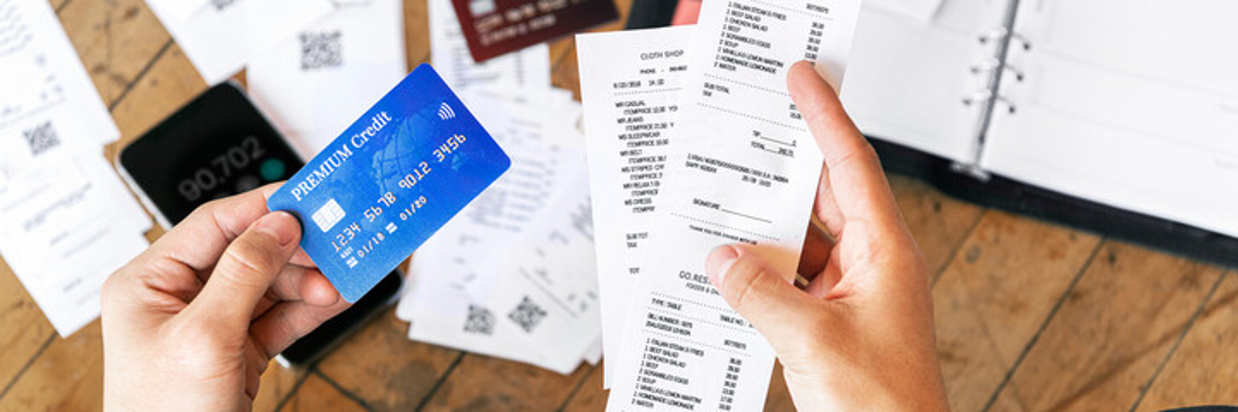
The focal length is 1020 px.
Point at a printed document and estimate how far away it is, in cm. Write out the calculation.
Position in the image: (625, 150)
Endpoints: (608, 387), (643, 30)
Size in pixels = √((643 − 608)² + (387 − 30)²) = 359 px
Physical size ≈ 15.1 cm
Depth = focal length × physical size / size in pixels = 1020 × 15.1 / 359 = 42.9 cm
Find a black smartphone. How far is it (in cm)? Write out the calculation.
Position in the image: (230, 169)
Endpoints: (169, 117), (358, 323)
Size in pixels = √((358 − 169)² + (323 − 117)²) = 280 px
Physical size ≈ 14.1 cm
Depth = focal length × physical size / size in pixels = 1020 × 14.1 / 280 = 51.4 cm
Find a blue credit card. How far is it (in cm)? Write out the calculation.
Position in the image: (390, 182)
Endpoints: (311, 258), (467, 110)
Size in pixels = √((467 − 311)² + (258 − 110)²) = 215 px
Physical size ≈ 8.6 cm
Depth = focal length × physical size / size in pixels = 1020 × 8.6 / 215 = 40.8 cm
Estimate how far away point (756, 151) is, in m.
0.410
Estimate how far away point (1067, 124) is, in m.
0.496
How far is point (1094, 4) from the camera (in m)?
0.494
